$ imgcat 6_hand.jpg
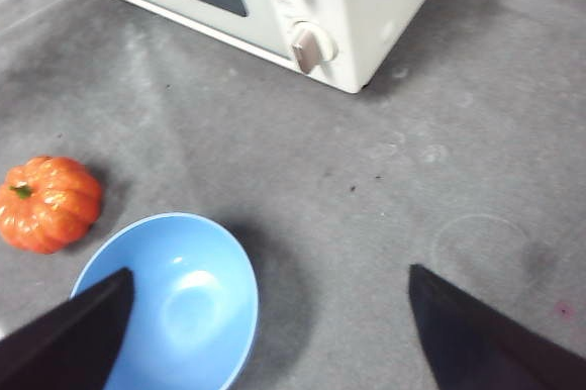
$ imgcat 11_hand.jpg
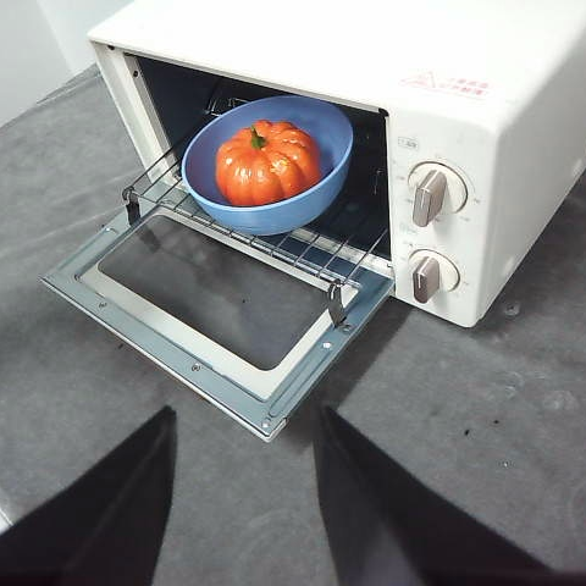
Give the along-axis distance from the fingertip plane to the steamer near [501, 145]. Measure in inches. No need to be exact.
7 inches

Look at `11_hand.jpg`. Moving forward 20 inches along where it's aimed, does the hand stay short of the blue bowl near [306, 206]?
no

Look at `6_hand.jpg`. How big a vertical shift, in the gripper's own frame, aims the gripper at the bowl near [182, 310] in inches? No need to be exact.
down 6 inches

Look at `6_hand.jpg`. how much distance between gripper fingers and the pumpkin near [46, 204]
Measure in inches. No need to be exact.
12 inches

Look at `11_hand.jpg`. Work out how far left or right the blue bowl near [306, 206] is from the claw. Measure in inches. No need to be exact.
right 2 inches

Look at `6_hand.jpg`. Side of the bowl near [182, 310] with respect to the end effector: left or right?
left

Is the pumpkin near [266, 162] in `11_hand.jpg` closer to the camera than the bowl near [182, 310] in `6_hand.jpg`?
no

